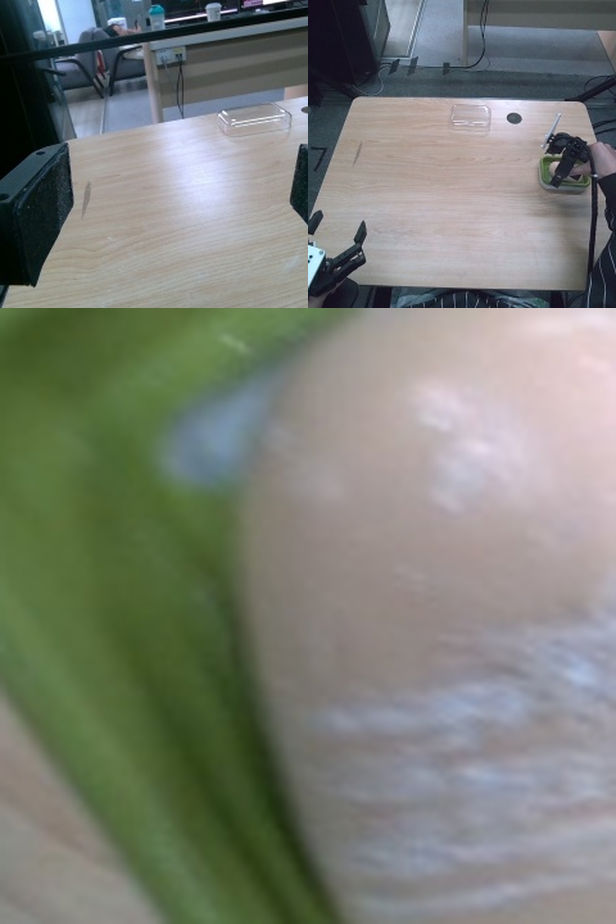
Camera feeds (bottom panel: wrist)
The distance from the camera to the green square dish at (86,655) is 127 mm.
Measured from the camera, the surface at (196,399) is 140 mm away.
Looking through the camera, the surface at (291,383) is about 130 mm away.
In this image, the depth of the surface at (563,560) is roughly 125 mm.
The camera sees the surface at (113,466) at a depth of 140 mm.
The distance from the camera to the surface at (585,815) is 135 mm.
